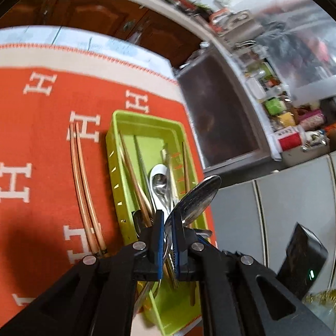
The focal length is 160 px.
**Question:** Is the distance from the camera to the green utensil tray located at 113,166 smaller than the distance from the camera to point 159,87? (yes/no)
**Answer:** Yes.

**Question:** camera to the white ceramic spoon located at 159,172 distance pls
Roughly is fine. Say it as you would aloud.
**Answer:** Twenty-three centimetres.

**Question:** please estimate depth for point 93,148
Roughly is fine. Say it as you would aloud.
**Answer:** Nineteen centimetres.

**Question:** I want to know how far point 252,134 is from the camera. Roughly is fine. Say it as you would aloud.
**Answer:** Fifty-four centimetres.

**Question:** Give the depth of point 150,210 relative to the camera. Roughly is fine. Say it as you would aloud.
**Answer:** Nineteen centimetres.

